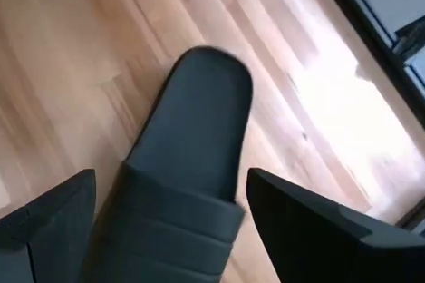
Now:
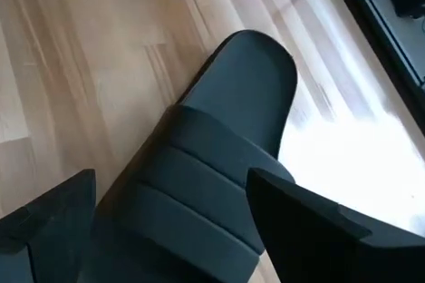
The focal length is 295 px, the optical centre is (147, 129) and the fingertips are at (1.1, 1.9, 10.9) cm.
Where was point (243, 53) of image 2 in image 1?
[196, 74]
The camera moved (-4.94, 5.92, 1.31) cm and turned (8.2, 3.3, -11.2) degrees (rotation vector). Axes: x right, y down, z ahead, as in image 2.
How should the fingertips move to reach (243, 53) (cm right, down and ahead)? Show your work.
In image 1: (196, 74)
Lens distortion: small
Corrected for the turn = (196, 74) rotated by (-8.2, -3.3, 11.2) degrees = (184, 125)
Shift in y = 125 - 53 = 72 px
Pixels from centre = 125 - 129 = -4 px
Depth = (focal length * move down - pixels from centre * move ahead) / shift = (295 * 5.92 - (-4) * 1.31) / 72 = (1746.4 - (-5.24)) / 72 = 1751.64 / 72 = 24.3 cm
Right of the camera = (x - centre x) * depth / focal length = (243 - 147) * 24.3 / 295 = 7.9 cm
Down from the camera = (y - centre y) * depth / focal length = (53 - 129) * 24.3 / 295 = -6.3 cm
From the fingertips = (right, down, depth) - fingertips = (7.9, -6.3, 24.3) - (1.1, 1.9, 10.9) = (6.8, -8.2, 13.4) cm
Between the fingers? no
